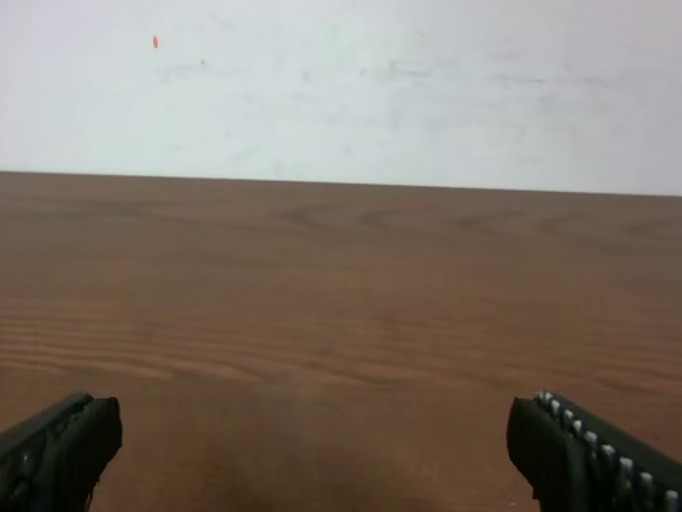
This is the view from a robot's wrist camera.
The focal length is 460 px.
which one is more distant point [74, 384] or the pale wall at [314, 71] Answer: Probably the pale wall at [314, 71].
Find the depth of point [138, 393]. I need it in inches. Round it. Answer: Roughly 12 in from the viewpoint.
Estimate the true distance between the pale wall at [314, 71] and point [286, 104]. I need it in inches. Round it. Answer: My estimate is 2 in.
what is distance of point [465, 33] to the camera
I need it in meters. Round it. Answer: Maybe 0.53 m.
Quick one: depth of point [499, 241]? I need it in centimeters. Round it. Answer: I'd say 51 cm.
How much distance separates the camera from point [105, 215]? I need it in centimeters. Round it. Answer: I'd estimate 50 cm.
